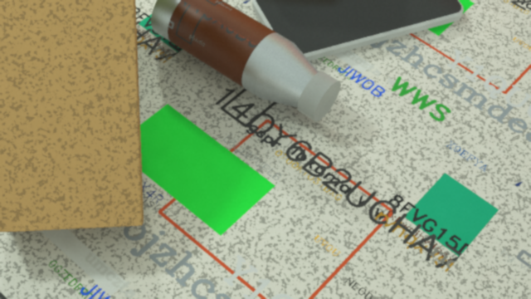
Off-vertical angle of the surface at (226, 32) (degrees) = 62
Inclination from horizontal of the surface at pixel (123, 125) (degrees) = 35
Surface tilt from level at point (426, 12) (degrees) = 0
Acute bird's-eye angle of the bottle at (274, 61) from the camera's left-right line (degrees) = 37
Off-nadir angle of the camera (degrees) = 37
